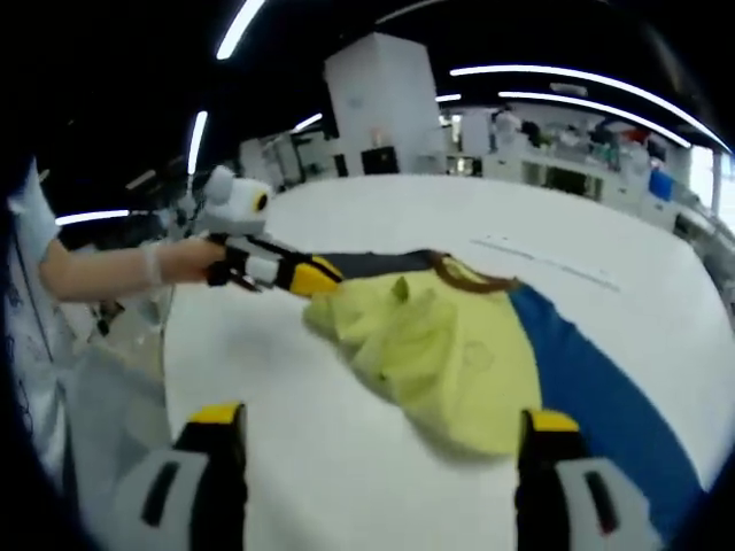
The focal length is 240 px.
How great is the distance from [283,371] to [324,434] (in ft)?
0.326

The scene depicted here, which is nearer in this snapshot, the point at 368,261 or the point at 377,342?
the point at 377,342

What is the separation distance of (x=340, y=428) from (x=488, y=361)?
6.00 inches

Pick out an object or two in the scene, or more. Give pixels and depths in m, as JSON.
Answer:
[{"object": "shirt", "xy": [448, 356], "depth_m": 0.207}]

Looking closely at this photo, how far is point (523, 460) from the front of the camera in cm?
6.3

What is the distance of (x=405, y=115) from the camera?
7.177 feet

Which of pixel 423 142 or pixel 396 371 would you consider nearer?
pixel 396 371

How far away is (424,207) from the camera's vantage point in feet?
2.089

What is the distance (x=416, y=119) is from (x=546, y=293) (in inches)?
116.82

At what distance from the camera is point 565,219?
45.8cm

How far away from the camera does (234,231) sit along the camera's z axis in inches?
8.90

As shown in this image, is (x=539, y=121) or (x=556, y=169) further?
(x=539, y=121)

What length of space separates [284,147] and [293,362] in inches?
256.95

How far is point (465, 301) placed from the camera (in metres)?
0.288

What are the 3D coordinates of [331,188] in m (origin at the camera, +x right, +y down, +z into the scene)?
(-0.258, -0.601, 1.203)

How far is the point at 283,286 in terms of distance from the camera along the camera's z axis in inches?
9.38

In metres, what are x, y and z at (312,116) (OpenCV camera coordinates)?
(-1.485, -4.130, 4.159)

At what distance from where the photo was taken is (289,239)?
0.627 metres
